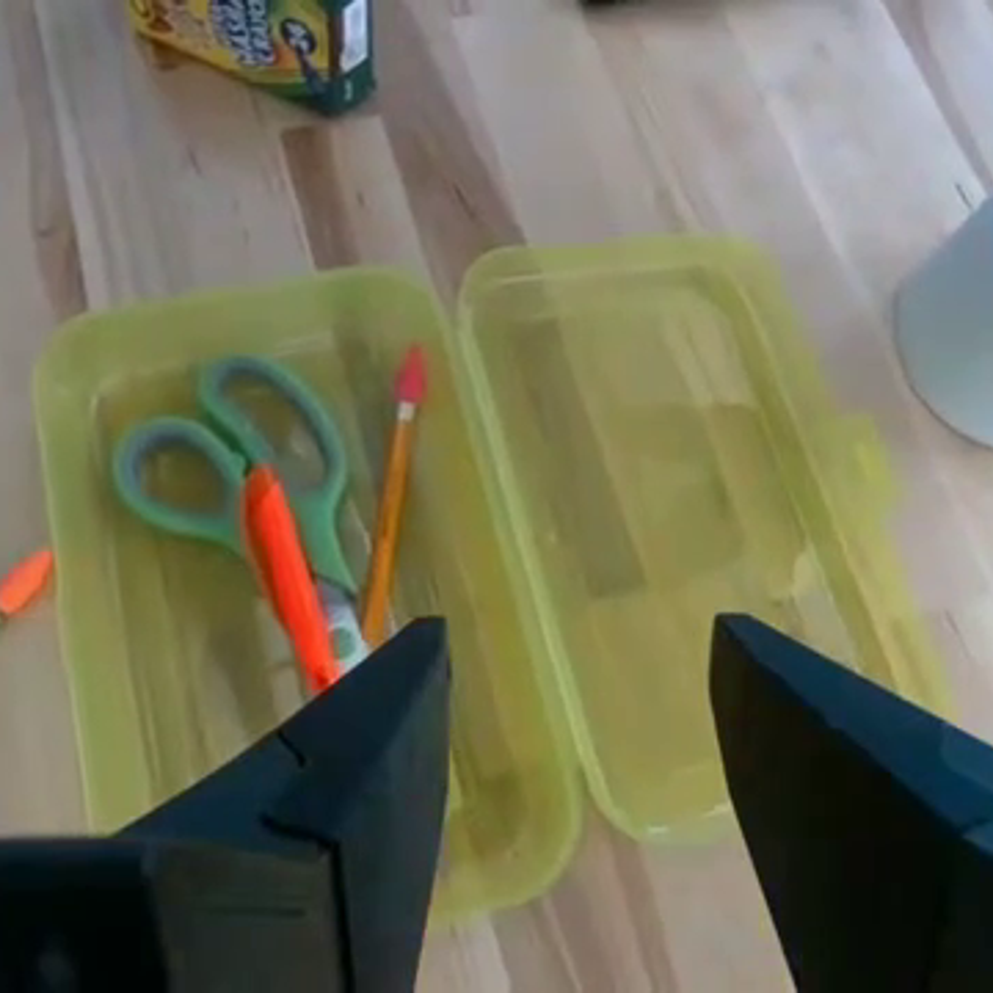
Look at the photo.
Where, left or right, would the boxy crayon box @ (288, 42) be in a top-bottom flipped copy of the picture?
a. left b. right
a.
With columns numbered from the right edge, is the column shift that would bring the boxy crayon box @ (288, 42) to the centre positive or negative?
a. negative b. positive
a.
